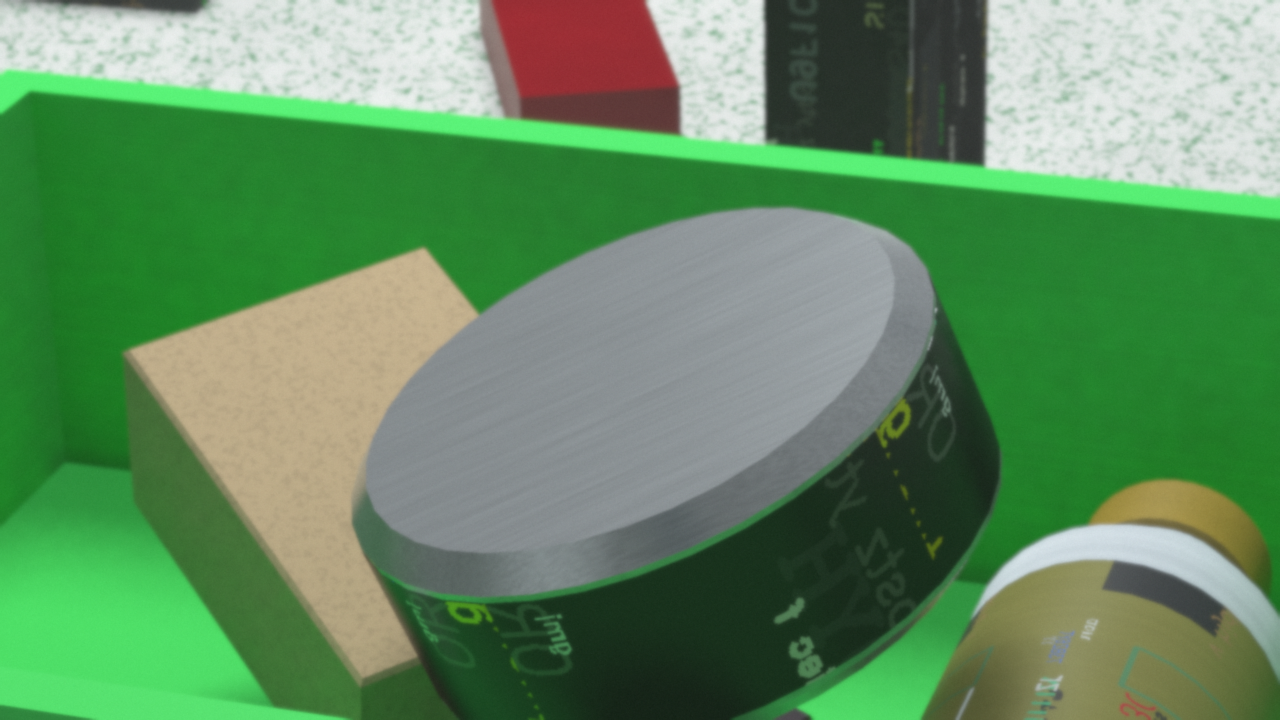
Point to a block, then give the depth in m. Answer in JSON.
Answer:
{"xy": [581, 64], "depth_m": 0.831}

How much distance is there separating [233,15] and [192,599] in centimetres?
29.3

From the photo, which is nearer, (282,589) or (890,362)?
(890,362)

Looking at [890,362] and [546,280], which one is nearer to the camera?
[890,362]

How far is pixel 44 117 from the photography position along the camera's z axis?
671 mm

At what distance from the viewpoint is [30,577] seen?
26.03 inches

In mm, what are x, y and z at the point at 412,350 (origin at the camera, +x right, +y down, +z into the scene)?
(-35, -1, 596)

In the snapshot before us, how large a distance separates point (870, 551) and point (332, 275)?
192 millimetres

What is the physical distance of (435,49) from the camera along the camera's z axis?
89.5cm

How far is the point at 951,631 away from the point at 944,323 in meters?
0.132

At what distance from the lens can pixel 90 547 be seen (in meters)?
0.671

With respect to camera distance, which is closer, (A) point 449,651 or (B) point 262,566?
(A) point 449,651

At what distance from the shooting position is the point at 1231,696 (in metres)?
0.537

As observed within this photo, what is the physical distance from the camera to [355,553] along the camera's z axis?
0.563 m

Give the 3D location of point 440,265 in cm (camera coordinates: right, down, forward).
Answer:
(-3.4, -1.6, 65.9)

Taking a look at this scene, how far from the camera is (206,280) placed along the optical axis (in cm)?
67.5

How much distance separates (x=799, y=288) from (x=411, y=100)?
0.355m

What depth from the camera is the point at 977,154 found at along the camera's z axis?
800 mm
